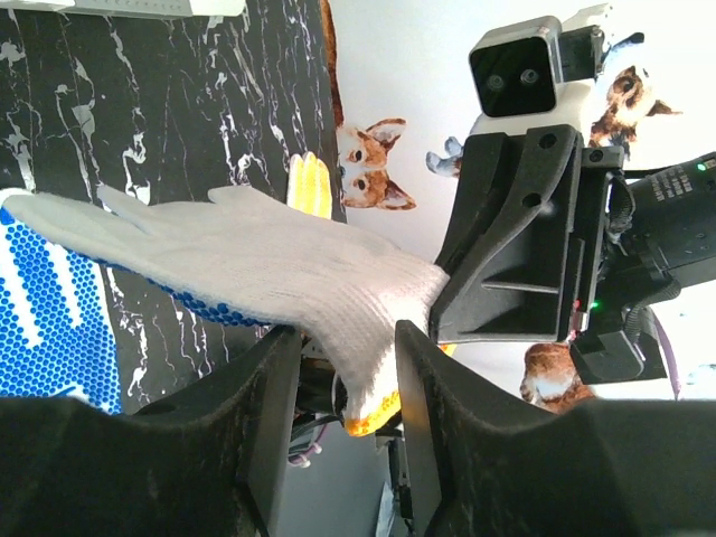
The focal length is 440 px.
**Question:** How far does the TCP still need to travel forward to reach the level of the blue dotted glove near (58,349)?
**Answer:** 0.045 meters

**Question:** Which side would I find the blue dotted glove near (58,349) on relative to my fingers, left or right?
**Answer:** left

